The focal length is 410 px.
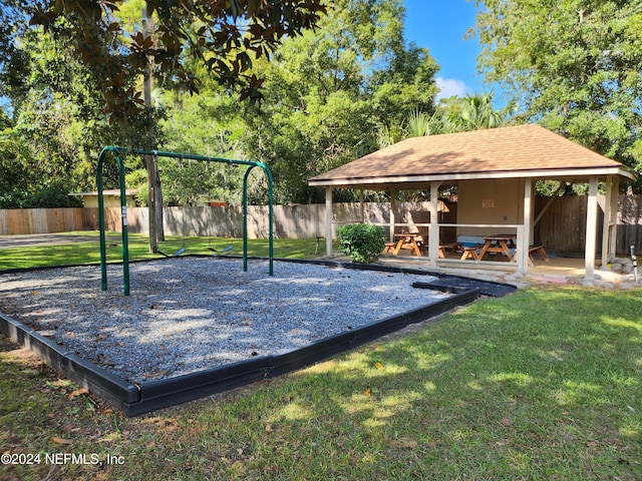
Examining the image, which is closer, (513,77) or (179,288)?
(179,288)

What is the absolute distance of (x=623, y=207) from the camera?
1312cm

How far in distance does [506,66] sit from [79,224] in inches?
1167

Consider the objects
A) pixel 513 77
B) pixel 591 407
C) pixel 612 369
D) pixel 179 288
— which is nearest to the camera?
pixel 591 407

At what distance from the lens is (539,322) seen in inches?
213

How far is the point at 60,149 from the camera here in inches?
690

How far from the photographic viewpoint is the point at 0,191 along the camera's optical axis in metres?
27.2

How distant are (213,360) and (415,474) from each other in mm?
2324

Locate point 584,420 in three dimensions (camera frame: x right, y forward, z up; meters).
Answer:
(1.87, 2.95, -1.28)

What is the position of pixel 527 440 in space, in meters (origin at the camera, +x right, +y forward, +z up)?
(1.34, 2.69, -1.30)

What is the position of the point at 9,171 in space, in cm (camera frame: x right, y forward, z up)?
(-1022, 1360, 226)

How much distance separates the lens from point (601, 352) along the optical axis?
4.30m

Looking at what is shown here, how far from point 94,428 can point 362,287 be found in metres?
5.50

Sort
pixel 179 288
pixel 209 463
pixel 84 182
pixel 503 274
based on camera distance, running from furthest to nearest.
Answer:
pixel 84 182, pixel 503 274, pixel 179 288, pixel 209 463

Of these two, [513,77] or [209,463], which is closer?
[209,463]

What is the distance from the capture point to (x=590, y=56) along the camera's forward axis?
12.1 meters

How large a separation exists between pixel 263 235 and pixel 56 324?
16.8 m

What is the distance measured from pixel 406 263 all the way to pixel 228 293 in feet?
17.9

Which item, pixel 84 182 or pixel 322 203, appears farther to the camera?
pixel 84 182

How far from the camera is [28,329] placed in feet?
15.6

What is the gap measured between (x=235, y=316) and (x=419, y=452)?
364cm

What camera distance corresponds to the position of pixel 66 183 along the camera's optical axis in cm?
3180

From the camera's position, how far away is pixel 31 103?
13570mm
